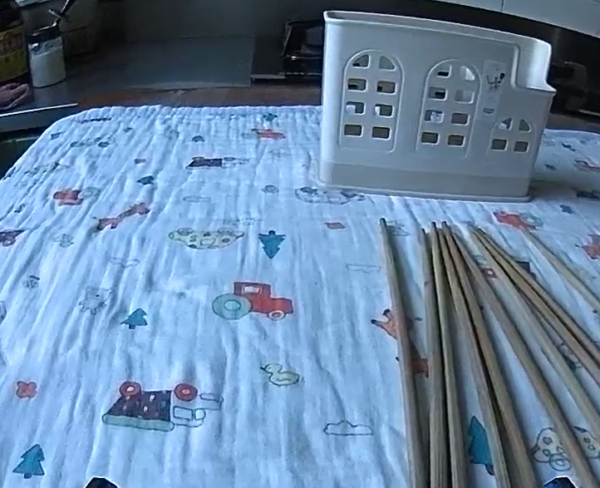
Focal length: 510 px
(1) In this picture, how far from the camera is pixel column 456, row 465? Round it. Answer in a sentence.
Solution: Pixel column 456, row 465 sits about 0.20 m away.
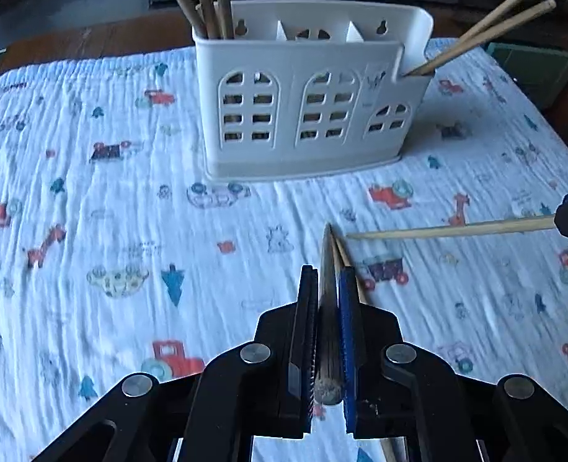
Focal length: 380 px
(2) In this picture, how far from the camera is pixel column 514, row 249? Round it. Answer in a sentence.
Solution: Pixel column 514, row 249 sits about 0.32 m away.
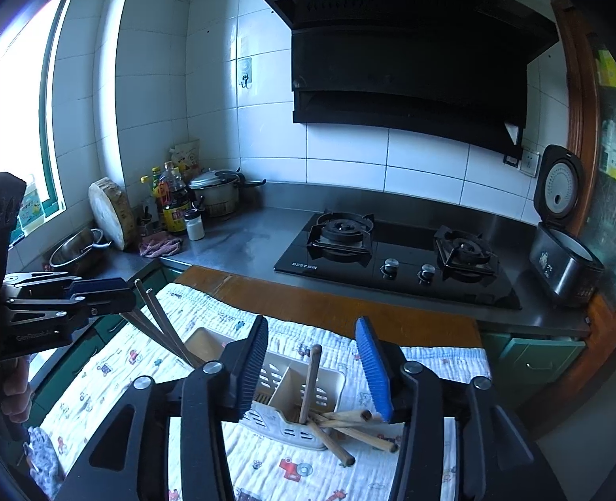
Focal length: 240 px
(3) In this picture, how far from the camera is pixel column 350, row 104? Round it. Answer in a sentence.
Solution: Pixel column 350, row 104 sits about 0.76 m away.
